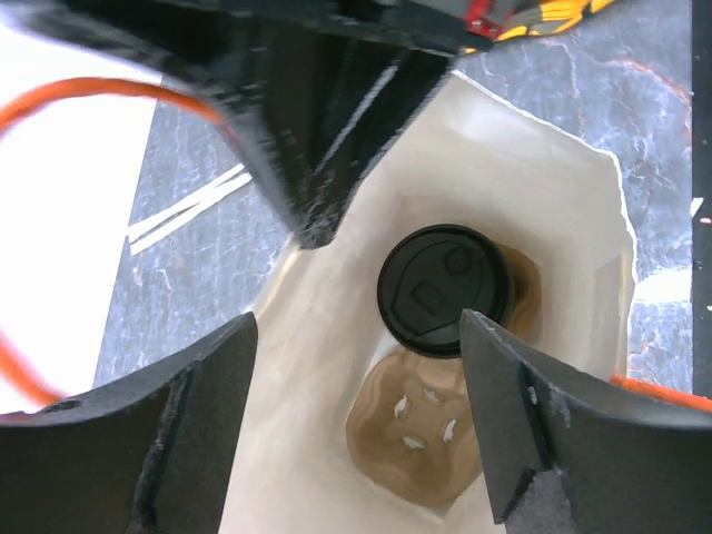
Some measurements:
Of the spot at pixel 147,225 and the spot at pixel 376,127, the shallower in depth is the spot at pixel 376,127.
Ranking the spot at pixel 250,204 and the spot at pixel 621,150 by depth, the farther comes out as the spot at pixel 250,204.
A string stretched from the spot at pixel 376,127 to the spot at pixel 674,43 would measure 37.1 centimeters.
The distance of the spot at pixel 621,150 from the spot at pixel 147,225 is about 60.5 centimeters.
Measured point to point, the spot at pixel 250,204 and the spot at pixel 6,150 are 31.6 centimeters apart.
